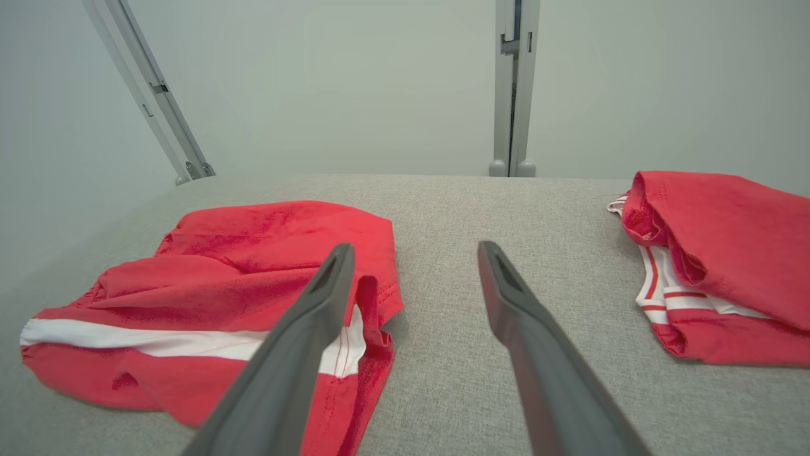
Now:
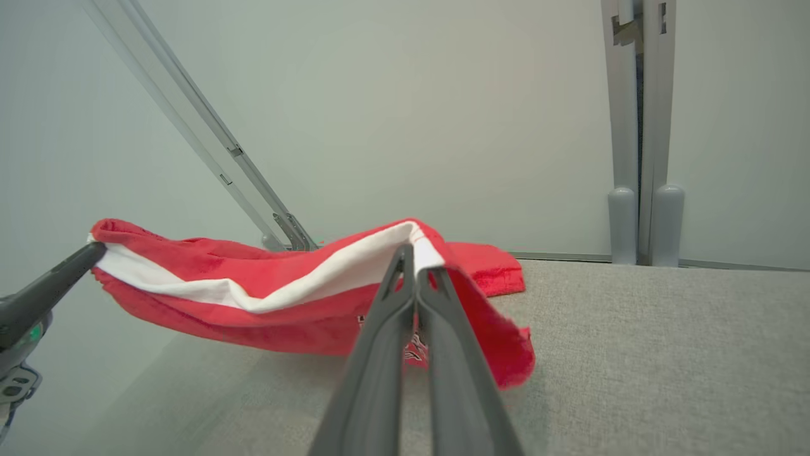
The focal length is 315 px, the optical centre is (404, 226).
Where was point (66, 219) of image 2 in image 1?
out of view
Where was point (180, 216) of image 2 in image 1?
[92, 137]
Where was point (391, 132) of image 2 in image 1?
[331, 91]
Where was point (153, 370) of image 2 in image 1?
[84, 245]
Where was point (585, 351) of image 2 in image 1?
[463, 198]
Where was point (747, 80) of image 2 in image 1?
[573, 91]
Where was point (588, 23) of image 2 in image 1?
[487, 35]
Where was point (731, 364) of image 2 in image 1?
[533, 198]
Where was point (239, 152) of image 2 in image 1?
[162, 89]
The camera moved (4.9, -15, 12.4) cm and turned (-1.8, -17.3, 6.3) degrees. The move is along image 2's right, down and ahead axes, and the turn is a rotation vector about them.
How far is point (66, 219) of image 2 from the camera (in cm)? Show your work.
Same point in image 1: out of view, so can't triangulate
Depth by eye: about 62.6 cm
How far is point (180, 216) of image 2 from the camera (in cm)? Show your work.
Same point in image 1: (92, 137)
Lens distortion: too large to triangulate
Depth by eye: about 81.0 cm
